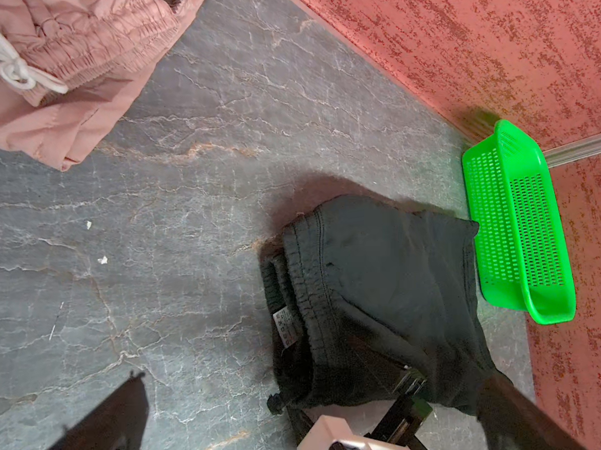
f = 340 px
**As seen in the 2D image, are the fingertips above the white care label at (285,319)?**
no

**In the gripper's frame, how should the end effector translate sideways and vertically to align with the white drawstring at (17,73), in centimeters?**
19.6 cm to the left, then 6.0 cm up

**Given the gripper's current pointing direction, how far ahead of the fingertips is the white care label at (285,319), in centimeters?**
around 20.4 cm

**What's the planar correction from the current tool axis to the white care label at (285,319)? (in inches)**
1.0 in to the left, then 6.9 in down

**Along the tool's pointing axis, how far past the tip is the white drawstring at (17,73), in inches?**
around 7.0 in

